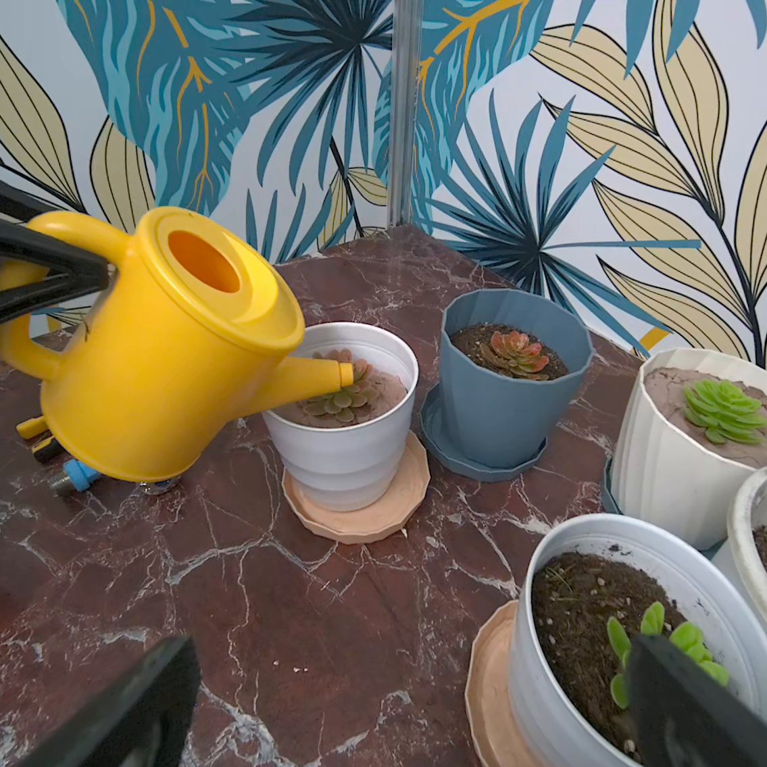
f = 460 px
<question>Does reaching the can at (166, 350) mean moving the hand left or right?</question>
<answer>left</answer>
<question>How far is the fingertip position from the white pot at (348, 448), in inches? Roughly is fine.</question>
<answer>9</answer>
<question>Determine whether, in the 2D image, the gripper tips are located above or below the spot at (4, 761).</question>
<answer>above</answer>
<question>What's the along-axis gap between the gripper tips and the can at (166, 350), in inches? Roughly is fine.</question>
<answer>6</answer>
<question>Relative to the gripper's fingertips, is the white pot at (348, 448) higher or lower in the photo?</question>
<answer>higher</answer>
